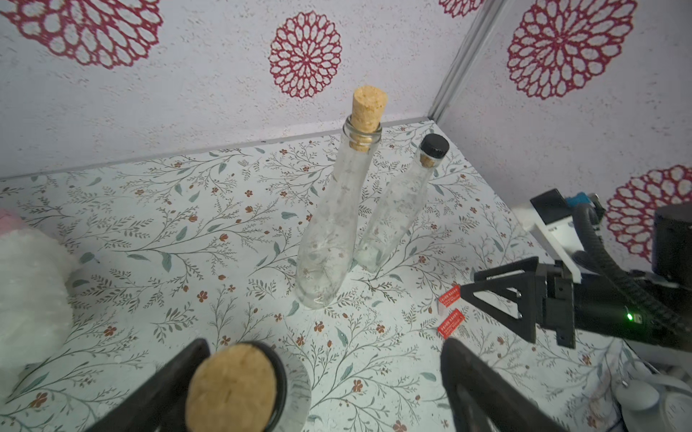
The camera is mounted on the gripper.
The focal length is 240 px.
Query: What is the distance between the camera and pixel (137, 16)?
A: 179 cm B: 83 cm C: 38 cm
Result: C
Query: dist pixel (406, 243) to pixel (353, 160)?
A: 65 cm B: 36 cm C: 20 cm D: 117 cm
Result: B
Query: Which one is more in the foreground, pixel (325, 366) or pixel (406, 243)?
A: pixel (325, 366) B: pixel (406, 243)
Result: A
